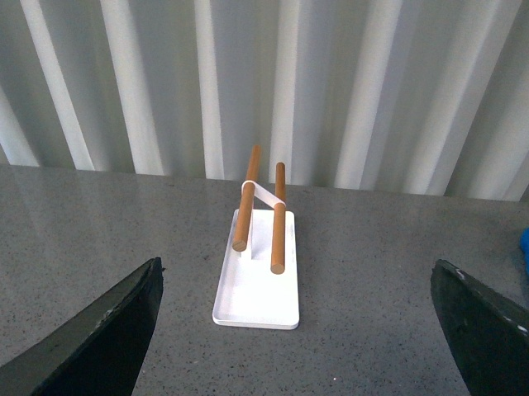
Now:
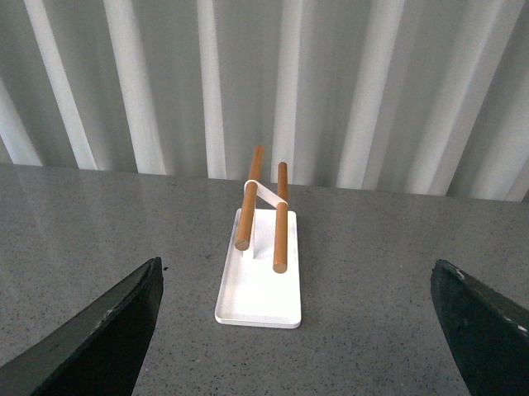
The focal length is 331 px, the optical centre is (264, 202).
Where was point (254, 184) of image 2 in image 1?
[252, 184]
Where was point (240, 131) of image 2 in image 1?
[237, 131]
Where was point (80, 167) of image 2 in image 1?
[77, 167]
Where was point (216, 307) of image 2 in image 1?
[213, 308]
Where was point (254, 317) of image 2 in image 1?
[252, 318]
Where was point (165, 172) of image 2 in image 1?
[163, 172]
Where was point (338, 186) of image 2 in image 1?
[336, 186]
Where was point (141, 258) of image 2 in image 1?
[139, 259]
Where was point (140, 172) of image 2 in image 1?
[137, 172]
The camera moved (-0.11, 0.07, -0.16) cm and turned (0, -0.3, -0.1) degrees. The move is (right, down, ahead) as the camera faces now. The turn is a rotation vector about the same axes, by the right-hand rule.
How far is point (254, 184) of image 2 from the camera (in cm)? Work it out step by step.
In image 1: (252, 184)
Lens distortion: small
With the camera's turn undone = (252, 184) rotated by (0, 0.3, 0.1) degrees = (254, 184)
Parallax in x = 254 - 254 = 0 px, too small to triangulate
Depth by eye: about 42.3 cm
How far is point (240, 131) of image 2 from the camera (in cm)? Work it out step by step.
In image 1: (237, 131)
Lens distortion: small
With the camera's turn undone = (237, 131) rotated by (0, 0.3, 0.1) degrees = (239, 131)
Parallax in x = 239 - 240 = -1 px, too small to triangulate
Depth by eye: about 66.8 cm
